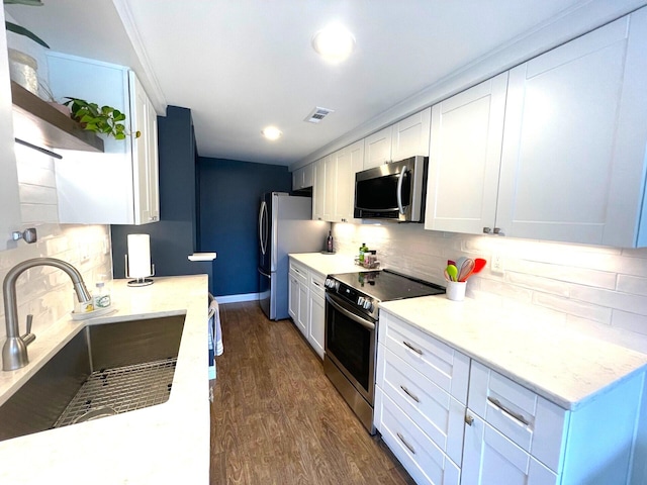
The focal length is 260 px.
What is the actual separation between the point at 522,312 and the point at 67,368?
2.27 metres

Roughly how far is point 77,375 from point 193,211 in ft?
4.57

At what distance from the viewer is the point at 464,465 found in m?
1.18

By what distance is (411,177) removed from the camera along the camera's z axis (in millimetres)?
1838

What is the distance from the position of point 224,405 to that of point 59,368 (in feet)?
4.34

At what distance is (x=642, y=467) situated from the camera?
3.67 ft

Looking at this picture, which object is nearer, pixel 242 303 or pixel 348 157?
pixel 348 157

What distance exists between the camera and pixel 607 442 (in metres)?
1.02

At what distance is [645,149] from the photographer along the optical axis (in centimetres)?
94

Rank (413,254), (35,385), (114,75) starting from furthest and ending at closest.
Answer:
1. (413,254)
2. (114,75)
3. (35,385)

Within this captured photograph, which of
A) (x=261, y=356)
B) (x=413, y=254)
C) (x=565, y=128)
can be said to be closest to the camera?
(x=565, y=128)

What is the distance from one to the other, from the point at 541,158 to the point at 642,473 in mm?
1417

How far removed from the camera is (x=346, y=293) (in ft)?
6.79

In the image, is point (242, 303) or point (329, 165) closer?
point (329, 165)

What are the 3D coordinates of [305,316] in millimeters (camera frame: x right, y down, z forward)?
(-203, 852, 3023)

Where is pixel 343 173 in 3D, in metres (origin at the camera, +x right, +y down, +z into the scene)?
(0.22, -0.76, 2.88)

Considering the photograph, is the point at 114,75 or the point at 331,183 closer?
the point at 114,75

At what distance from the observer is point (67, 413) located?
1.02 metres

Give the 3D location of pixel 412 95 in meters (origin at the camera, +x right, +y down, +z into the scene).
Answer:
(0.62, -1.02, 1.83)

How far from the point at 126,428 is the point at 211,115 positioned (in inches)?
90.9

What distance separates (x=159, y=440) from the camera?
64 cm

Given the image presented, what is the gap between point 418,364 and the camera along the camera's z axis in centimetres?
142

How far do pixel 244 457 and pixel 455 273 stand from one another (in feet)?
5.87
